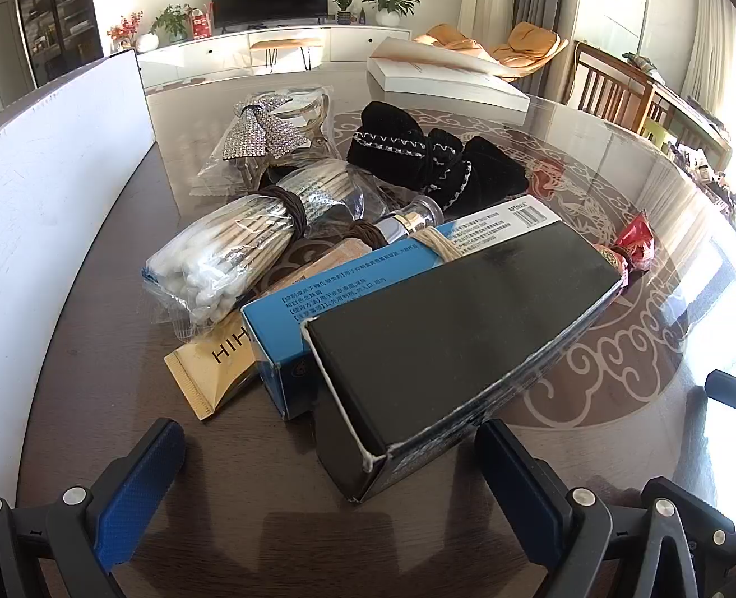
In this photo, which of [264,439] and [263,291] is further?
[263,291]

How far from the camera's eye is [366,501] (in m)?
0.10

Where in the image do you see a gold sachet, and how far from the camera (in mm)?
[213, 372], 115 mm

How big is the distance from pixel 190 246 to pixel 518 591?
0.569ft

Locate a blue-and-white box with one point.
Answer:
(364, 283)

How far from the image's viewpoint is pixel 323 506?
0.10 m

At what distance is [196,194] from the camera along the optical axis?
199 mm

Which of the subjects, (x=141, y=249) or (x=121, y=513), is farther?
(x=141, y=249)

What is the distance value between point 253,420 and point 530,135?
392 mm

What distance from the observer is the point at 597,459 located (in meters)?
0.11

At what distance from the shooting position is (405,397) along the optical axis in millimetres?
60

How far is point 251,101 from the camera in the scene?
169 millimetres

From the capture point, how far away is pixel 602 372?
0.14 m

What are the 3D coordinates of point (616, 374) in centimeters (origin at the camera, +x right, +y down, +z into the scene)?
(12.8, 3.4, 13.9)

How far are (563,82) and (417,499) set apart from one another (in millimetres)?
2621

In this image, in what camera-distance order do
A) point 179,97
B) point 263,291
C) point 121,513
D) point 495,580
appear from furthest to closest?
point 179,97, point 263,291, point 495,580, point 121,513

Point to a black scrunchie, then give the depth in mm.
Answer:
(431, 154), 175 mm

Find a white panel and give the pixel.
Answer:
(0, 249)

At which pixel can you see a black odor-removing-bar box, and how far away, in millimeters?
(459, 339), 70 millimeters

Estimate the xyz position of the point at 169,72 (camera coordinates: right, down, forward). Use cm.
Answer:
(-146.5, -183.3, 193.4)

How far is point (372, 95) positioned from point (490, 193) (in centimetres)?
25.0

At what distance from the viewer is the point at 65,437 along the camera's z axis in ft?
0.30

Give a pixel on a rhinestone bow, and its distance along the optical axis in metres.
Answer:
(269, 131), 0.159 metres
